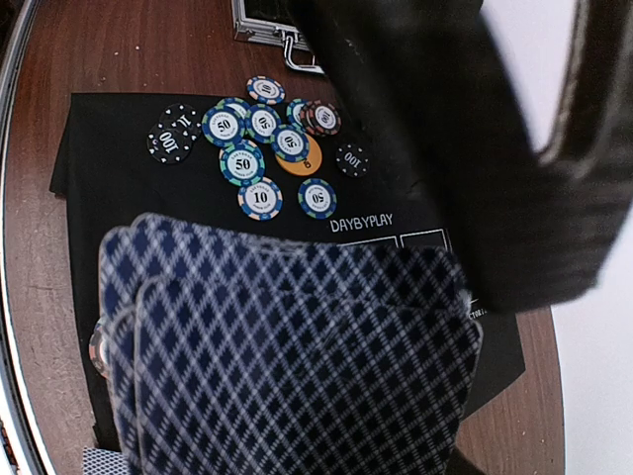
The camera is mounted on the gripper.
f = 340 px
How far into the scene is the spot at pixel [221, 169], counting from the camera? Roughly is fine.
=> 27 centimetres
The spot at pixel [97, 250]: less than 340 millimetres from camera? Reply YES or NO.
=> YES
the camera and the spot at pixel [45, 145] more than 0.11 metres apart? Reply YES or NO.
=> YES
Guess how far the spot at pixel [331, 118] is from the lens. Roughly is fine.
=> 34 centimetres
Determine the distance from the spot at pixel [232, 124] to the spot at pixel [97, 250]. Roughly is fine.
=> 16 centimetres
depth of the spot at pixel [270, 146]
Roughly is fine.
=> 30 centimetres
